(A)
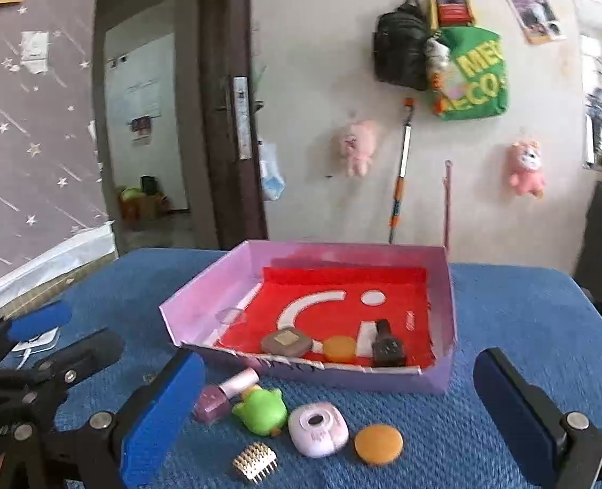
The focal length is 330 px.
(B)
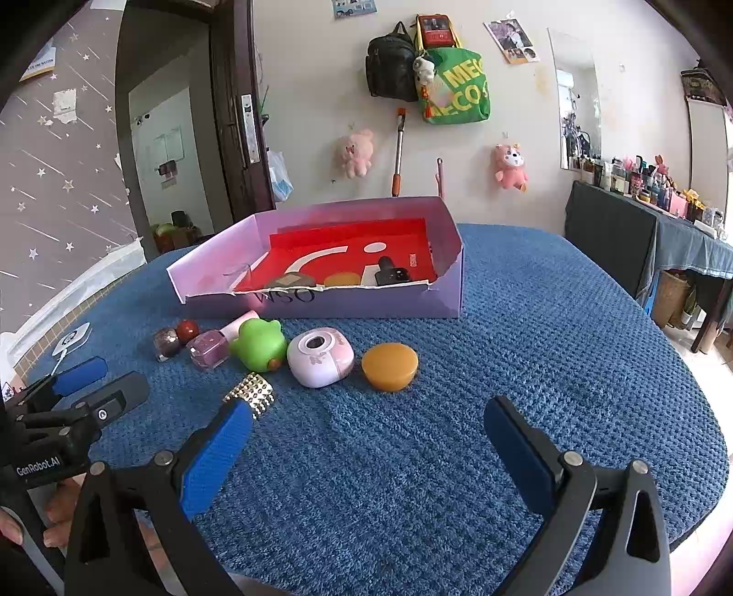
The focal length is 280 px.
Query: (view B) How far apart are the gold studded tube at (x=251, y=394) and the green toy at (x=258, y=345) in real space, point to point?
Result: 1.7 in
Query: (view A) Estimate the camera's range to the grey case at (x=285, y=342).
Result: 13.7 in
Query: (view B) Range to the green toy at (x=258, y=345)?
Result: 7.8 in
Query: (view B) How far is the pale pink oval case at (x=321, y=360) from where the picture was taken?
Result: 7.2 in
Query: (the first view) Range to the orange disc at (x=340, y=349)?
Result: 13.1 in
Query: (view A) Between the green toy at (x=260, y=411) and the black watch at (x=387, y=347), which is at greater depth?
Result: The black watch
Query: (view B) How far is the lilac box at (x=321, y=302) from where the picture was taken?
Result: 9.7 in
